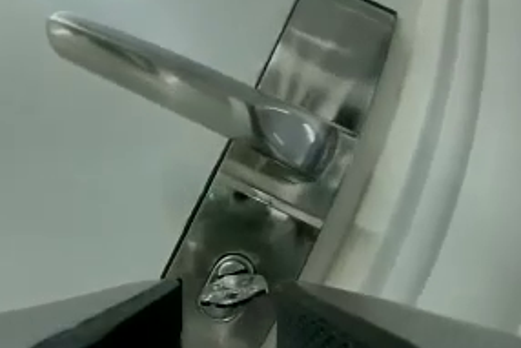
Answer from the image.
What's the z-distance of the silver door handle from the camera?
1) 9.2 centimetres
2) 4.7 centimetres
1
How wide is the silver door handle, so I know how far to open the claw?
1.9 centimetres.
